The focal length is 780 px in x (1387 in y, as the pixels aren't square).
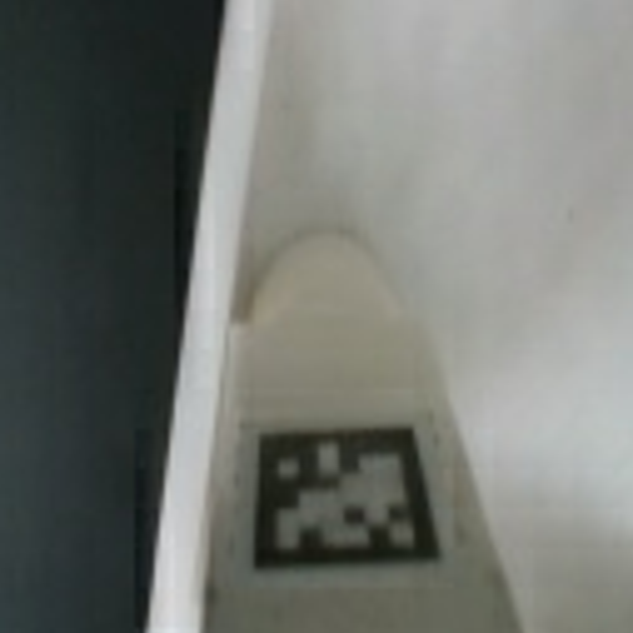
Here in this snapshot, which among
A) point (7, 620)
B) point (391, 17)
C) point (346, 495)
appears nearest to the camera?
point (346, 495)

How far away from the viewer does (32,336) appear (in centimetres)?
15.4

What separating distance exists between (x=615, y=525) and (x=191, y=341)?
0.299ft

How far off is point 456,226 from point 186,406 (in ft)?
0.183

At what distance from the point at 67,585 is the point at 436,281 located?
0.276ft

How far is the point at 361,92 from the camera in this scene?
14.6 centimetres

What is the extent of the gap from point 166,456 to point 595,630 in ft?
0.301

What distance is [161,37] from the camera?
14.5cm

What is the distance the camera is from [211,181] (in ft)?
0.400

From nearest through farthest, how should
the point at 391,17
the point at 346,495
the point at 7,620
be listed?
1. the point at 346,495
2. the point at 391,17
3. the point at 7,620

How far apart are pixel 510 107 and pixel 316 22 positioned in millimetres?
37

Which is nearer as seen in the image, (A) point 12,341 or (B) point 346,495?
(B) point 346,495

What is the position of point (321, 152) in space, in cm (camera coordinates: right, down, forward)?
(0.1, -1.7, 14.8)

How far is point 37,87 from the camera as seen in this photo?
0.146 meters

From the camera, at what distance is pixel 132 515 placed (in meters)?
0.161

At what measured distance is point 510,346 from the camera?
15.5 cm

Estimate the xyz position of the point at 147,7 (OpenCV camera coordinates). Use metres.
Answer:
(-0.031, -0.032, 0.144)

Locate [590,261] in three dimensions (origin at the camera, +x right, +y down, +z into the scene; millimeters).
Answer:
(53, -6, 152)

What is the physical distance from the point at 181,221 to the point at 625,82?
84 millimetres

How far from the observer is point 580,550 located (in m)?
0.163

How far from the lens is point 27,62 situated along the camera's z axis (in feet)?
0.476

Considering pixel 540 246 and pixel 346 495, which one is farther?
pixel 540 246

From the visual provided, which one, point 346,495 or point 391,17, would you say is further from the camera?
point 391,17
